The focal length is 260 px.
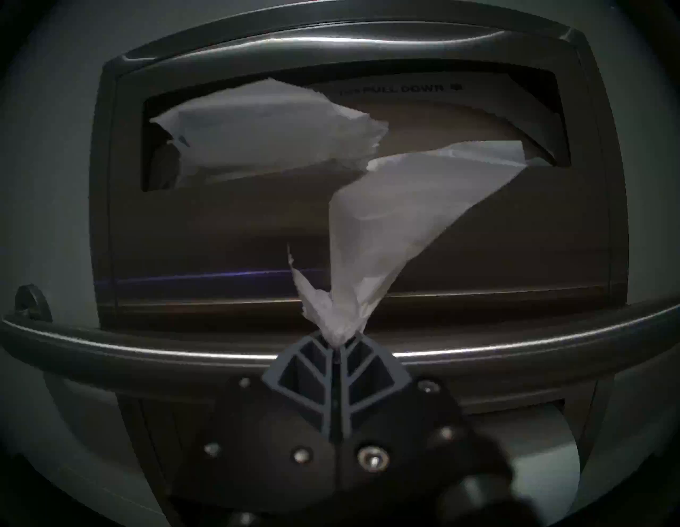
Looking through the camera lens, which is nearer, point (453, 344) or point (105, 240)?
point (453, 344)

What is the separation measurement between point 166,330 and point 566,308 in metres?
0.314

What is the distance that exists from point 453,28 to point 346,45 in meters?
0.079

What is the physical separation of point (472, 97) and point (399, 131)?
0.223 feet

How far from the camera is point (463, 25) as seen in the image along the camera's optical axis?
150mm

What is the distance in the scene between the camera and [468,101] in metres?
0.189

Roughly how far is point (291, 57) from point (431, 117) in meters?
0.115

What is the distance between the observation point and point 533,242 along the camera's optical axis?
169 millimetres

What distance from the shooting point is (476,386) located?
10.6 centimetres

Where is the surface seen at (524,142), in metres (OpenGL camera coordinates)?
(0.153, 0.097, -0.186)

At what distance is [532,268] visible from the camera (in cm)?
17.3

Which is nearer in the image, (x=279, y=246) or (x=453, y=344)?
(x=453, y=344)

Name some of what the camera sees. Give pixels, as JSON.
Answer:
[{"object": "toilet seat cover", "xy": [382, 236]}]

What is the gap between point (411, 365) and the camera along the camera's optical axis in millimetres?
111

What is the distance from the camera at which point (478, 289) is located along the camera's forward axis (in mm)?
180

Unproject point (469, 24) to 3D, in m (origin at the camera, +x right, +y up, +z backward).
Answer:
(0.097, 0.172, -0.150)

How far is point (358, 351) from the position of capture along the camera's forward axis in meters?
0.103
